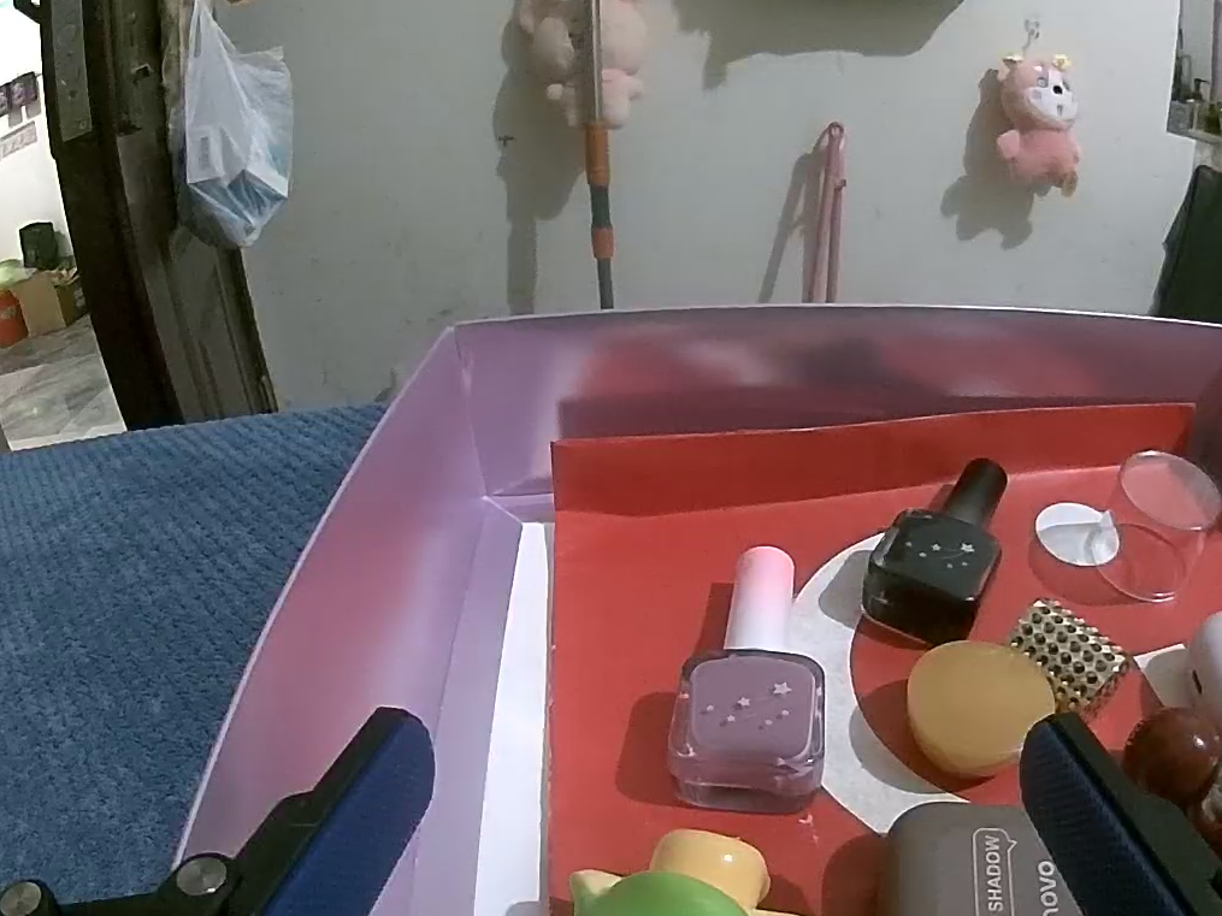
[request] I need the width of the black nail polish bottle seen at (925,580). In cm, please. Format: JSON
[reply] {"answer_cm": 3.3}
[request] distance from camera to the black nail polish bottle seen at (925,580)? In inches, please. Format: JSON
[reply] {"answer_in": 7.9}
